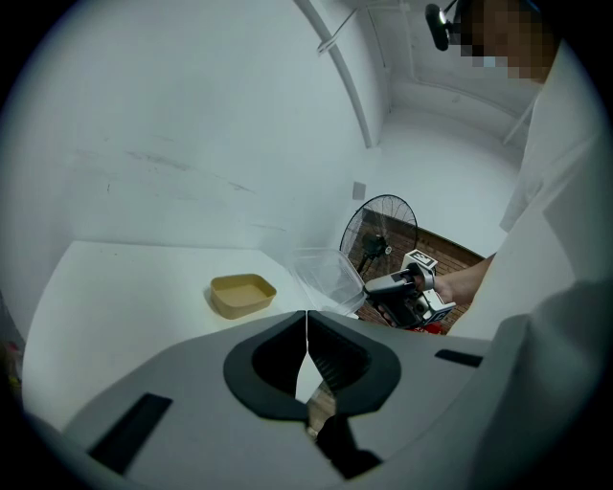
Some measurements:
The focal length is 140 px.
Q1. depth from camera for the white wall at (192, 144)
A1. 35.3 centimetres

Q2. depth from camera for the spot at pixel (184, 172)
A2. 37.6 centimetres

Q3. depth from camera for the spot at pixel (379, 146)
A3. 148.6 centimetres

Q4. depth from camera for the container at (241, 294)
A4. 37.0 centimetres

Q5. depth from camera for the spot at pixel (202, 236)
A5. 51.7 centimetres

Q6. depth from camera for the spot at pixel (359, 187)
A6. 157.1 centimetres

